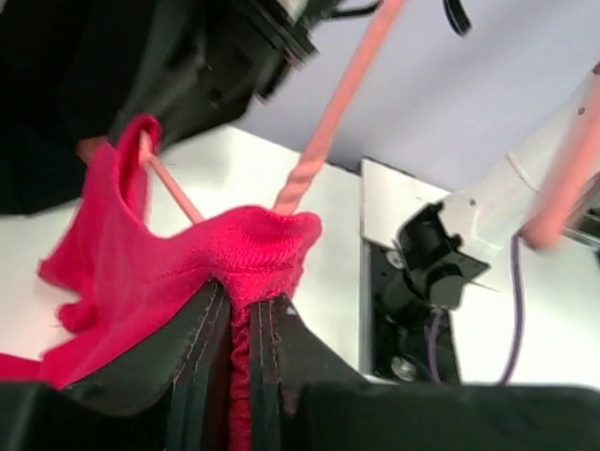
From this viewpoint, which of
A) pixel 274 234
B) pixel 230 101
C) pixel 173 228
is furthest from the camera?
pixel 173 228

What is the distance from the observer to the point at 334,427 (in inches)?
1.30

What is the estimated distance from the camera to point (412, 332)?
24.26 inches

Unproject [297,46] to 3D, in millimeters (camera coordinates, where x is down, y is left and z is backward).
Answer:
(-83, 2, -245)

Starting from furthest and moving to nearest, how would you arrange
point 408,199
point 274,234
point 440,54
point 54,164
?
point 408,199, point 440,54, point 54,164, point 274,234

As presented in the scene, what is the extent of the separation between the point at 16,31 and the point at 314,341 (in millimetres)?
501

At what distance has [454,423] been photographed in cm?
3.3

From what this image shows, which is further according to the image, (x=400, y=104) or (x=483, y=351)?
(x=400, y=104)

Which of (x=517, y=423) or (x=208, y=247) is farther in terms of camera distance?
(x=208, y=247)

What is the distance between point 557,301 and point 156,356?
0.822m

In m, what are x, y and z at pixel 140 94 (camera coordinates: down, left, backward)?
(-0.070, 0.086, -0.278)

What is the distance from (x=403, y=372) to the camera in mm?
572

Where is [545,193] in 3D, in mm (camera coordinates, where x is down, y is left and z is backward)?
(-27, -213, -471)

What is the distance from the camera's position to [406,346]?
0.596 m

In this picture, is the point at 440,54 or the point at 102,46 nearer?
the point at 102,46

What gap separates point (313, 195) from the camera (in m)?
0.731

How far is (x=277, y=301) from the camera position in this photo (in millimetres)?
122

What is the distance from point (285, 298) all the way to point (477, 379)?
559mm

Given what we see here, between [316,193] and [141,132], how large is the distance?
478 millimetres

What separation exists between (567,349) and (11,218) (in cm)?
71.0

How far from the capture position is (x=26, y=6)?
0.453 metres

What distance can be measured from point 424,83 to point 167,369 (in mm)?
730

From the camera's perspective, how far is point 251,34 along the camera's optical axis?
0.239m
